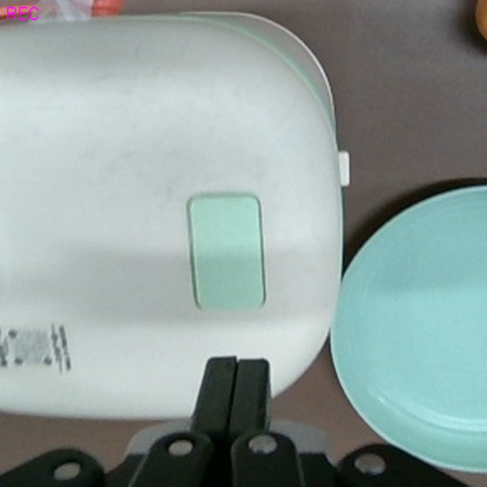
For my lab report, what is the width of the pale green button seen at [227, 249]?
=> 2.6 centimetres
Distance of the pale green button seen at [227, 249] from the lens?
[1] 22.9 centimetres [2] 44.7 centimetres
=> 1
